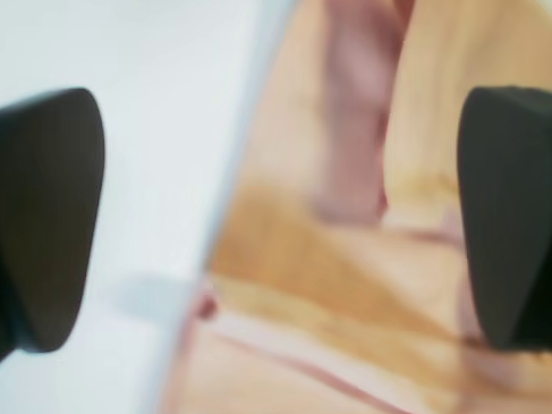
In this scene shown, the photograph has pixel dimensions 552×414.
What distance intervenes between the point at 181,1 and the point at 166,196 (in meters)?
0.06

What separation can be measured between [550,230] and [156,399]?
0.447 ft

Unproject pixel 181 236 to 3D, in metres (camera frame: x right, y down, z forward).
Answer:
(-0.028, 0.008, 0.186)

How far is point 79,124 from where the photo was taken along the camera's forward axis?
0.10 m

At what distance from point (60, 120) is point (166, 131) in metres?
0.09

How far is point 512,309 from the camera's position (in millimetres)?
83

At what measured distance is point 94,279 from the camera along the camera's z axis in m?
0.18

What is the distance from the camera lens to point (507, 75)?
0.22 meters

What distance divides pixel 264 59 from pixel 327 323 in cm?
8.6

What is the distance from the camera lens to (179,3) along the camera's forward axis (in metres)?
0.19

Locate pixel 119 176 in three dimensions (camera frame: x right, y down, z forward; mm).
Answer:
(-46, -9, 184)

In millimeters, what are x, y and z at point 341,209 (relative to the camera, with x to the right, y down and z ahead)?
(21, 0, 198)

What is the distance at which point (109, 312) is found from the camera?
0.18 meters

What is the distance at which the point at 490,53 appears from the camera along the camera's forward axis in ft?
0.71

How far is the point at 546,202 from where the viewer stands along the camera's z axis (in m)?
0.07

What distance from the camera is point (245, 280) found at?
18.9 centimetres

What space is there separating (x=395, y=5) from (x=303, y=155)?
6.4 cm

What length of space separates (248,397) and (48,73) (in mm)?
112
